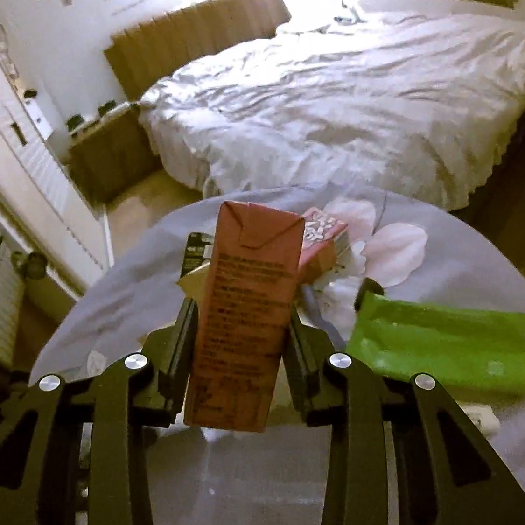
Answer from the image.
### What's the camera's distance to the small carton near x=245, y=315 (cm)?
I'd say 10.1 cm.

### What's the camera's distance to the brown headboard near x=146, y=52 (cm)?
I'd say 178.2 cm.

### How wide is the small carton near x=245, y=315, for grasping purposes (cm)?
Approximately 3.2 cm.

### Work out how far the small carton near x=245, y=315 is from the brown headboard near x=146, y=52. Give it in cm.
The distance is about 230.5 cm.

